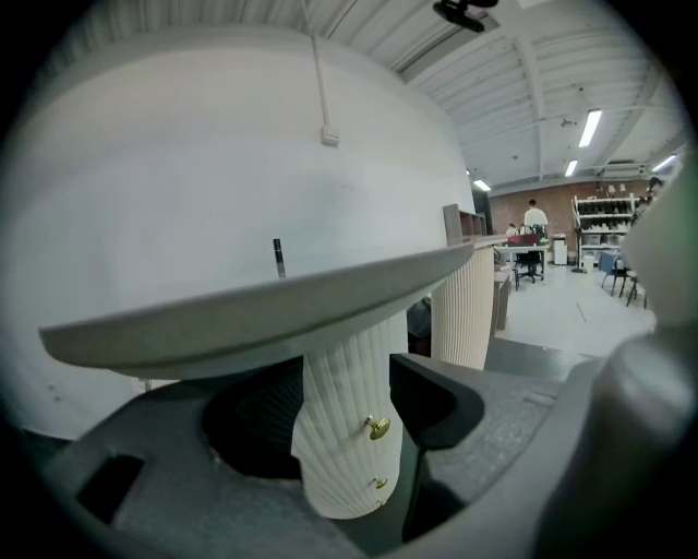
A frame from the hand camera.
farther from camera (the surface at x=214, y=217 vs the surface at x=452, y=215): The surface at x=452, y=215.
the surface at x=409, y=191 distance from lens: 978 mm.
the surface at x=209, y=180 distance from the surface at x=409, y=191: 1068 mm.
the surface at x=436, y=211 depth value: 1171 mm.
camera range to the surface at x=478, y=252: 524 mm.
